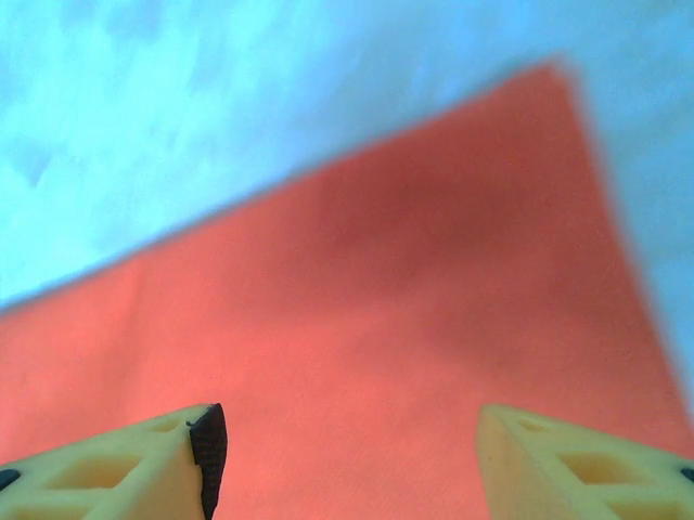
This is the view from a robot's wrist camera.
**Depth to the orange cloth near (369,314), please.**
5.7 in

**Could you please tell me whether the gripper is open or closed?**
It is open.

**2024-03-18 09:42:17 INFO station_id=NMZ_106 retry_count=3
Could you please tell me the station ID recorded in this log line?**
The station ID recorded in the log line is NMZ_106.

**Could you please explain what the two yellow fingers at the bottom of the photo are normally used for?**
They are normally used for grasping and holding objects.

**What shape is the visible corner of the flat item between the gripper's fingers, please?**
Pointed, roughly a right angle.

**What's the depth of pixel (248,246) in this frame?**
6.4 in

**Which has the lower depth value, pixel (247,494) or pixel (632,298)?**
pixel (632,298)

